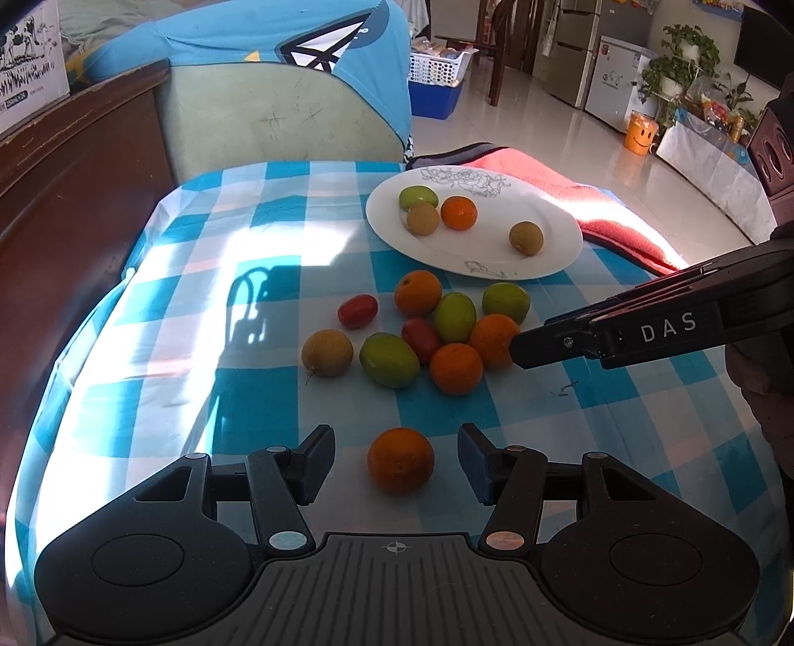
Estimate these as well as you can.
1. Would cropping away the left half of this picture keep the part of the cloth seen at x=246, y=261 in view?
No
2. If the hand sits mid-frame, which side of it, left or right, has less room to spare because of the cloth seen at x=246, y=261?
Left
